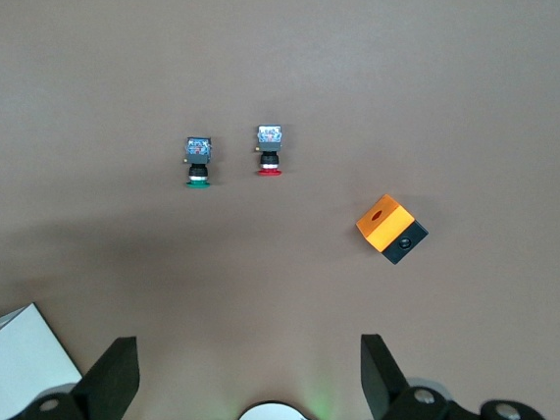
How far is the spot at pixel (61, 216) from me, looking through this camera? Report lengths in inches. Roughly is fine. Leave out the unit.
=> 25
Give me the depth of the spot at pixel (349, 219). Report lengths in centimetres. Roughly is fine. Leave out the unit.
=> 65
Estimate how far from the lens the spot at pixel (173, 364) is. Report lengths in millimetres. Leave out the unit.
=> 718
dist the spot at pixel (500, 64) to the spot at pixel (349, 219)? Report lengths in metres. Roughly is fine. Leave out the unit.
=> 0.33
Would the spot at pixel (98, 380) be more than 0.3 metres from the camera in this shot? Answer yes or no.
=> No
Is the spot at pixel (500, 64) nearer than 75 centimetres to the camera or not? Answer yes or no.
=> Yes
